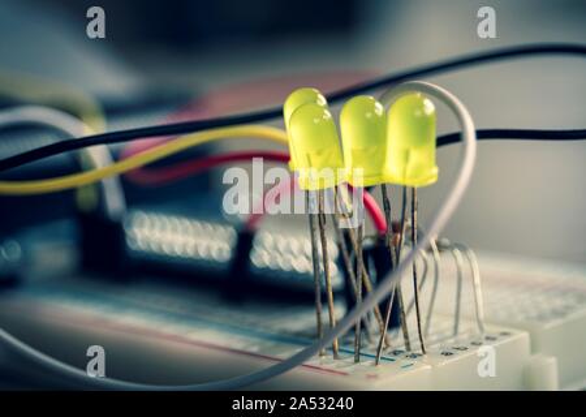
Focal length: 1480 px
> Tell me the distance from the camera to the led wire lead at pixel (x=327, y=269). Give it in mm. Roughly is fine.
146mm
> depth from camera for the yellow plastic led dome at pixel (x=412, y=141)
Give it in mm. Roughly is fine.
137mm
